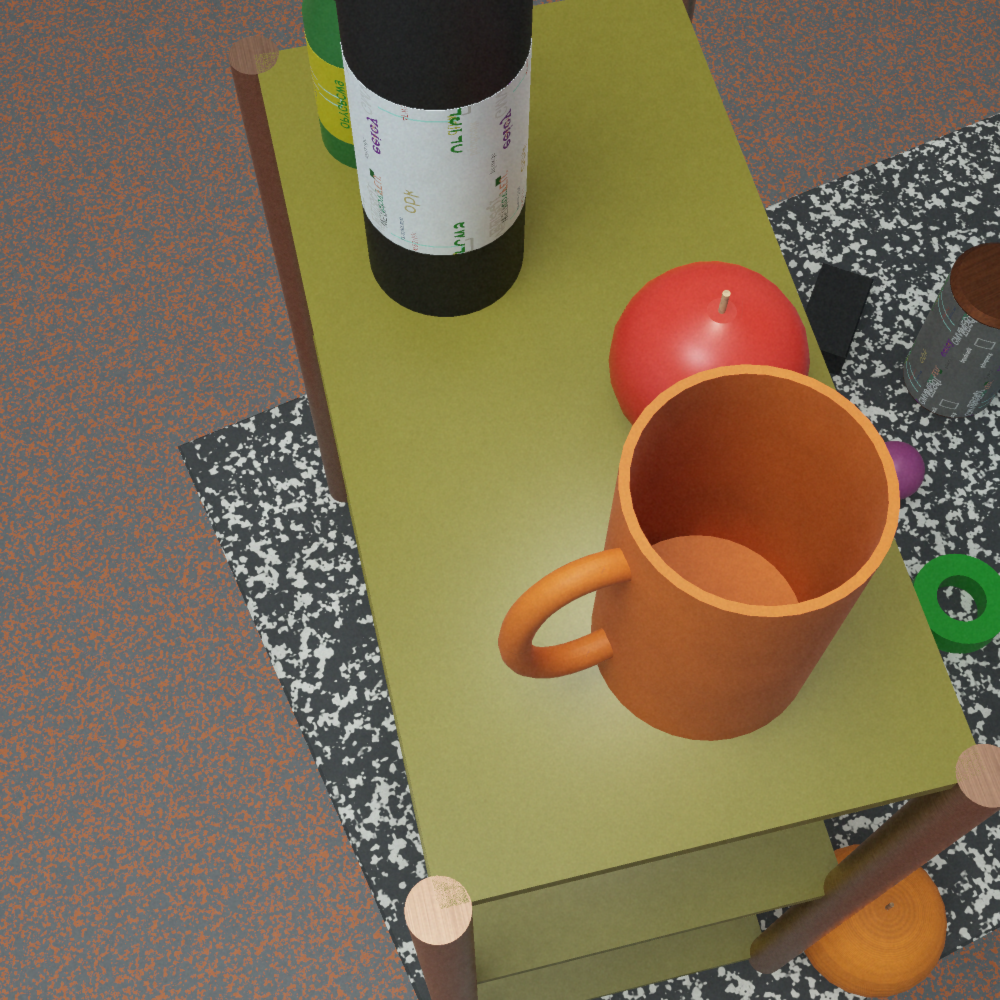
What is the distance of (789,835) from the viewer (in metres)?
0.653

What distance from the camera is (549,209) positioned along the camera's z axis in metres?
0.558

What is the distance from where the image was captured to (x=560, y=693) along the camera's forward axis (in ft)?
1.548

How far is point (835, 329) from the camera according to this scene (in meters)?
0.990

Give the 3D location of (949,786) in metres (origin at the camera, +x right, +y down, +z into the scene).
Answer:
(0.147, 0.094, 0.462)

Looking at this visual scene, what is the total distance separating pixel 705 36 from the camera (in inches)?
88.81

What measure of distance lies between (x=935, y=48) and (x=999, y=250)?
1503 millimetres

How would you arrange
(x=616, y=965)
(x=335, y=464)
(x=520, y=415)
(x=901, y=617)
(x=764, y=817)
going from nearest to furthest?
1. (x=764, y=817)
2. (x=901, y=617)
3. (x=520, y=415)
4. (x=616, y=965)
5. (x=335, y=464)

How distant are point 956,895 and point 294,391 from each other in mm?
1312

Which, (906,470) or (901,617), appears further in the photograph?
(906,470)

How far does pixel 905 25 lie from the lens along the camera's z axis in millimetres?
2269

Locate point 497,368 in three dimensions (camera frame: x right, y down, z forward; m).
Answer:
(-0.001, -0.049, 0.526)

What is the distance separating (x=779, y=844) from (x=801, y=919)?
0.065 meters

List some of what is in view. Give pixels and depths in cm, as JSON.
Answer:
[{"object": "can", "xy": [960, 339], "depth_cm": 90.9}, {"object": "block", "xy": [836, 312], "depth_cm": 99.6}]

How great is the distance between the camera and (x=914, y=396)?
0.989 m

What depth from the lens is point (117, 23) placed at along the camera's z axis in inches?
88.95

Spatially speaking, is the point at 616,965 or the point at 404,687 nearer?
the point at 404,687

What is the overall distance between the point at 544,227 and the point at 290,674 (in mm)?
440
